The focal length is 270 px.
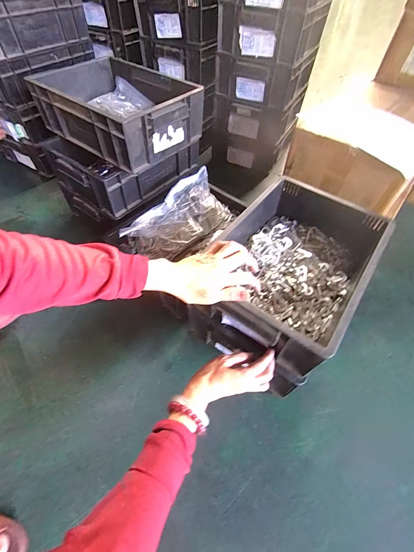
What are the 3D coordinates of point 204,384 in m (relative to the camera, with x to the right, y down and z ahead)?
(-0.003, 0.158, 0.387)

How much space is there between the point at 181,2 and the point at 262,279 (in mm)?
892

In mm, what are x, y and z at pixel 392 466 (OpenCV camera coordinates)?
(322, 330, 462)

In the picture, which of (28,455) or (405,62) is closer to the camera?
(28,455)

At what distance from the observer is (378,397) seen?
536 millimetres

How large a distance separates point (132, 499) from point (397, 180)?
0.679 m

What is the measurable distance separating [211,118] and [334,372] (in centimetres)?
97.8

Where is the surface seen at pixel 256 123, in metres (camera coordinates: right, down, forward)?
(0.172, -0.534, 0.933)

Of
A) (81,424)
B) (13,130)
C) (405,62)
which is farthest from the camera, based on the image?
(13,130)

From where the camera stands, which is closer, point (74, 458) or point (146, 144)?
point (74, 458)

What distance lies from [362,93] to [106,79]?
72.7 centimetres

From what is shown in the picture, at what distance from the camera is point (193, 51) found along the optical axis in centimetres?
86.6

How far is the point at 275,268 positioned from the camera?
0.534 meters

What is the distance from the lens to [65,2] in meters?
0.784

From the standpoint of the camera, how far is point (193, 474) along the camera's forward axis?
1.473 feet

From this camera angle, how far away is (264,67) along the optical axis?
2.636 feet

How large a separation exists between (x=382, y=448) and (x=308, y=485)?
0.504 ft

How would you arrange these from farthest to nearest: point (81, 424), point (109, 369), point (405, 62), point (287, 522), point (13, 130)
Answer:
point (13, 130) → point (405, 62) → point (109, 369) → point (81, 424) → point (287, 522)

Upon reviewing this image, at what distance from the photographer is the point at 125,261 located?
0.345m

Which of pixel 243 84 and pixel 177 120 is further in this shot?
pixel 243 84

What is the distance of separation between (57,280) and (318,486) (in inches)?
20.38

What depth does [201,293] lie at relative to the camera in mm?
381

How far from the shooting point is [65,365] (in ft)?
1.800
